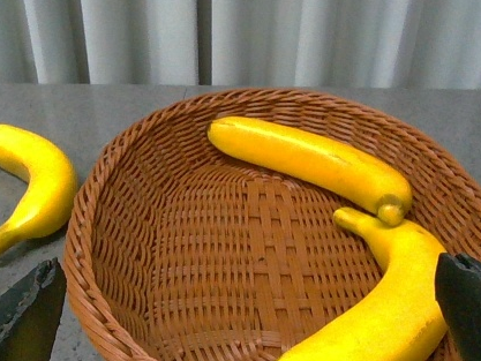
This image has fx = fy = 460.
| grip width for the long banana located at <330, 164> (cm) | 3.8 |
